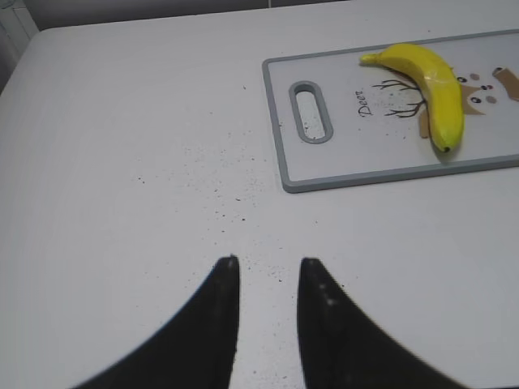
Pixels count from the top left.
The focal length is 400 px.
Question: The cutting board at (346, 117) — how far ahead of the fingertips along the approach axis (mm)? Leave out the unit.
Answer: 363

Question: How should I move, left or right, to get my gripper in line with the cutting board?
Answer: right

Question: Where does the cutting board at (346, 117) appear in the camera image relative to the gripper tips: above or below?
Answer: above

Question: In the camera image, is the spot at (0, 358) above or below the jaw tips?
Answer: below

